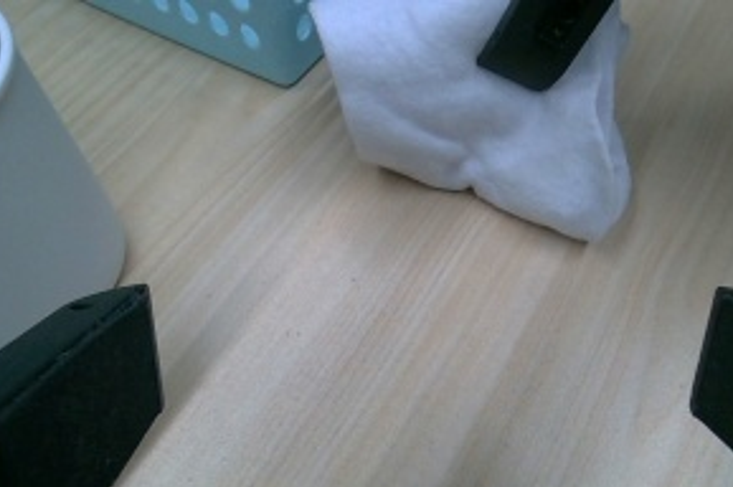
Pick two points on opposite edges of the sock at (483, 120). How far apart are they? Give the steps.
True size ≈ 8.2 cm
Edge pixels: (346, 120), (615, 120)
Size in the image = 615 - 346 = 269 px
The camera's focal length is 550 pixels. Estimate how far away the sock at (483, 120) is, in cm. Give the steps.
Depth = focal length · true size / size in the image = 550 · 8.2 / 269 = 16.8 cm
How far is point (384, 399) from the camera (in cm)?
16.3
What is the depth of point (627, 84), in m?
0.224
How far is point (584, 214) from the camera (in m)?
0.178
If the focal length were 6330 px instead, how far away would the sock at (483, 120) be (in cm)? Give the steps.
Depth = focal length · true size / size in the image = 6330 · 8.2 / 269 = 193.0 cm
